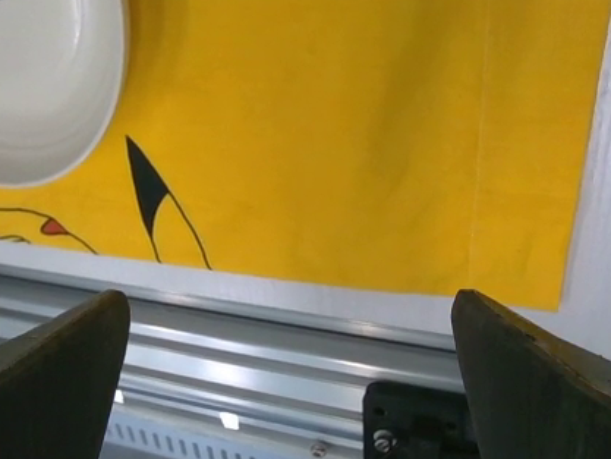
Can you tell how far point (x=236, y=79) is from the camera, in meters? 0.260m
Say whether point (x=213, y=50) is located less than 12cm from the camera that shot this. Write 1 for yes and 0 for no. 0
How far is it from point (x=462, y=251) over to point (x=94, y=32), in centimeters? 19.9cm
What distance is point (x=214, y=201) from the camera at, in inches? 11.8in
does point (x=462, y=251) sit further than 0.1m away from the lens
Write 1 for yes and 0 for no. 1
